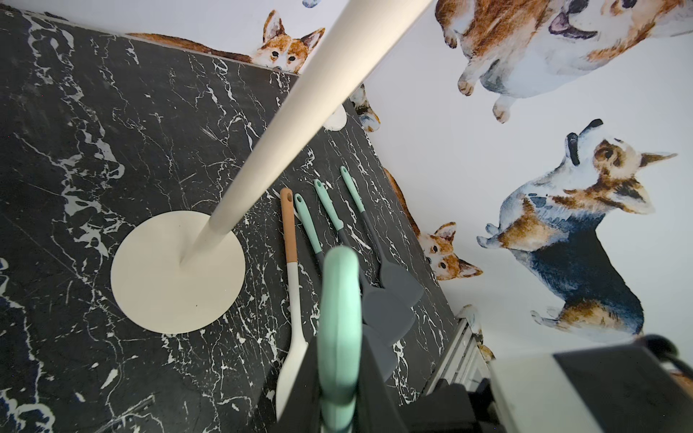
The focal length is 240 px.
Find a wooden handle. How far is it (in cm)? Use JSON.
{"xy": [287, 196], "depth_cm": 41.4}
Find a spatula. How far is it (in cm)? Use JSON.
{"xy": [398, 281], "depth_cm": 51.3}
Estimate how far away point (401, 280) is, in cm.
52.0
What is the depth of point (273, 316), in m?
0.339
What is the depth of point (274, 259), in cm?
37.3
